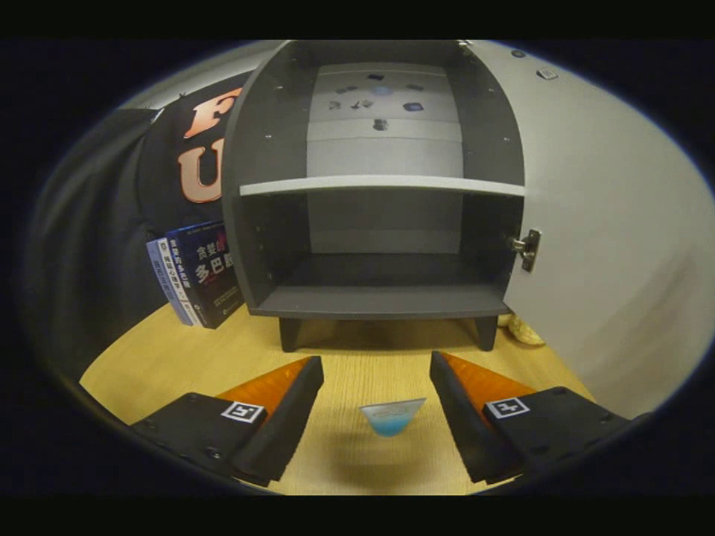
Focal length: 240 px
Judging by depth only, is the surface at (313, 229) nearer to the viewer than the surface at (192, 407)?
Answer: no
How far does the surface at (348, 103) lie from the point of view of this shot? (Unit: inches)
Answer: 18.3
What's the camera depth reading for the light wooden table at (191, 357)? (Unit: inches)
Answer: 13.3
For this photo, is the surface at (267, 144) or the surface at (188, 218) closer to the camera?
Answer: surface at (267, 144)
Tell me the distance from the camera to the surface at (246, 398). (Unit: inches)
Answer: 3.6
